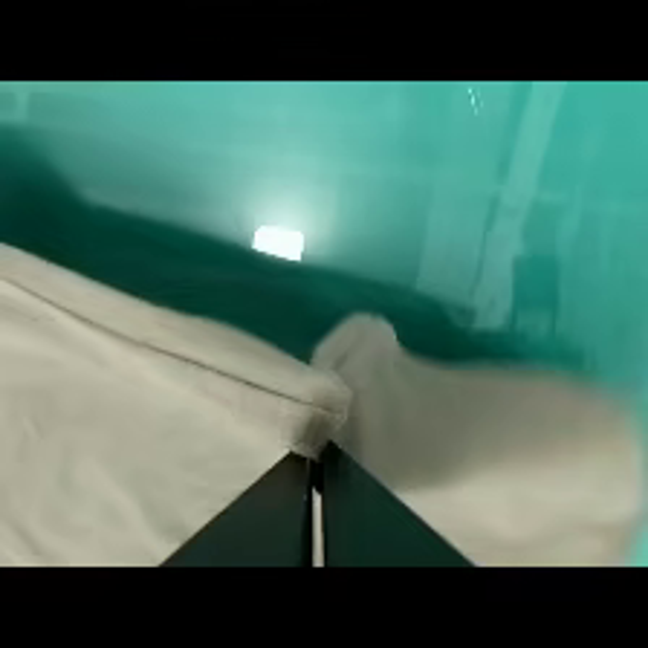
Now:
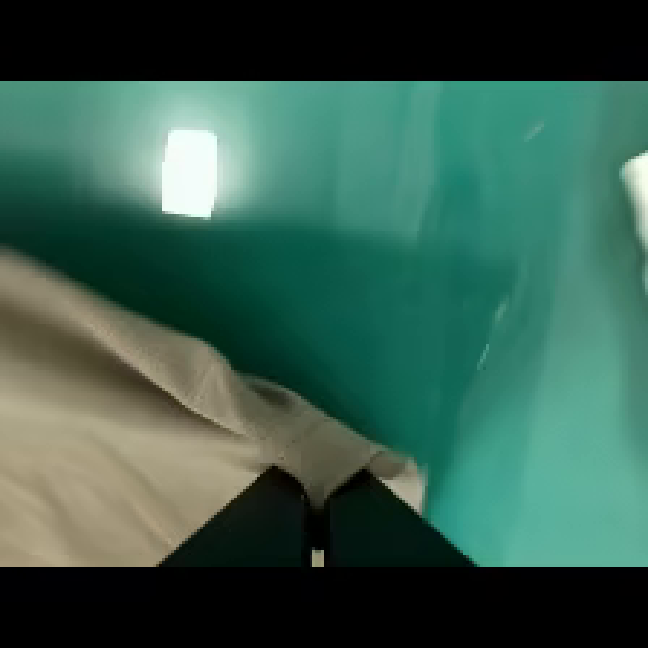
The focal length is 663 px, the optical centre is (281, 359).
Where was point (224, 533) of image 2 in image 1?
on the gripper
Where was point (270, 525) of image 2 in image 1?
on the gripper
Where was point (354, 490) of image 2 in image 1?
on the gripper
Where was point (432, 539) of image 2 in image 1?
on the gripper
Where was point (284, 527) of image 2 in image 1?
on the gripper
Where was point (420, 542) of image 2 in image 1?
on the gripper
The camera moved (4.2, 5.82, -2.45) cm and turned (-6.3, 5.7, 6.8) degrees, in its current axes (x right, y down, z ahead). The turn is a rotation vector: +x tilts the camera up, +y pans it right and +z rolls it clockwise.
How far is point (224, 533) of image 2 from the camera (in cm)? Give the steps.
Same point in image 1: it moves with the camera, so can't triangulate
Estimated depth ≈ 11.5 cm
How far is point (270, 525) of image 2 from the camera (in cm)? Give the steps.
Same point in image 1: it moves with the camera, so can't triangulate
Estimated depth ≈ 11.8 cm
